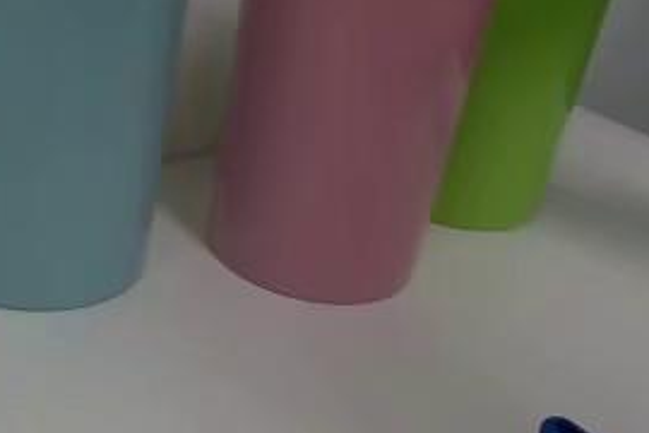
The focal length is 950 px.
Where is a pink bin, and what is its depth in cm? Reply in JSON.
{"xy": [349, 82], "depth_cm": 51.4}
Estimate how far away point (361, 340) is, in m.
0.551
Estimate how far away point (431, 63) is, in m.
0.517
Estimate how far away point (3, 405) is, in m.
0.459
